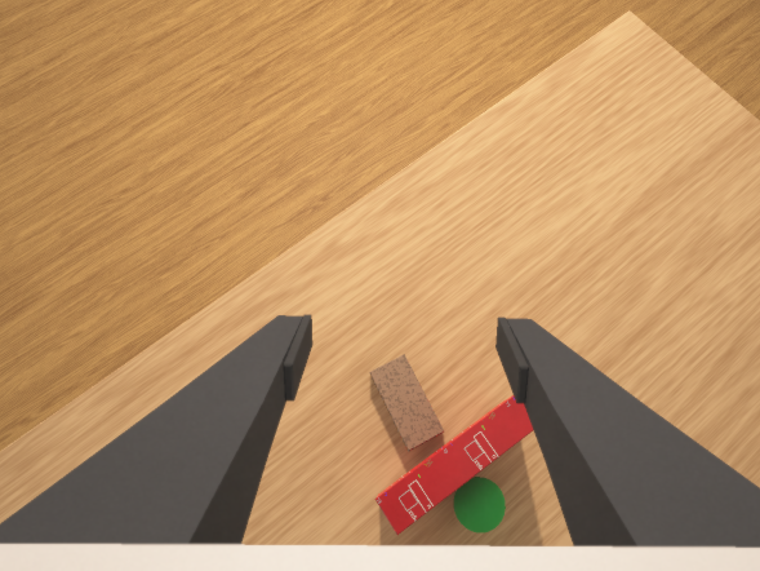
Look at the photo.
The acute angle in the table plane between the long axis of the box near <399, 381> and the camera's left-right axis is 63 degrees.
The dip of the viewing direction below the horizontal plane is 72 degrees.
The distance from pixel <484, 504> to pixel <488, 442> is 8.1 cm.
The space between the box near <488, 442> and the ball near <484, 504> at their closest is 0.5 cm.
